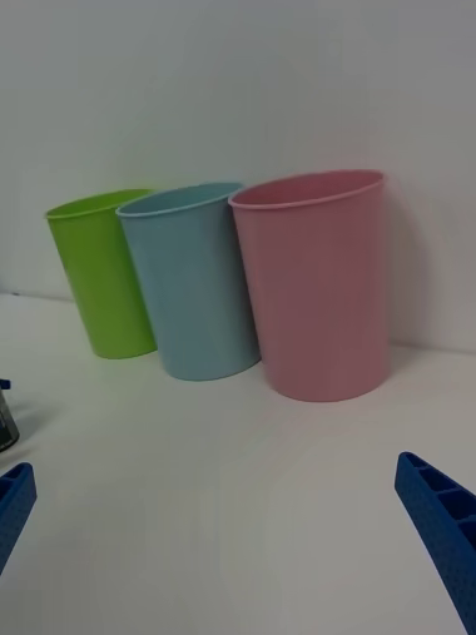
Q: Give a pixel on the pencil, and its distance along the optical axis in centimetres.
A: Pencil not visible.
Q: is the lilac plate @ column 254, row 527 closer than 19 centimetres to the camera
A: Not in view.
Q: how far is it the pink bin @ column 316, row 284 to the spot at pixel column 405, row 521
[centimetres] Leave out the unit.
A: 21
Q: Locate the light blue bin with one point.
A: column 193, row 282
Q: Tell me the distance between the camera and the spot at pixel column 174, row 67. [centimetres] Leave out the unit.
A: 59
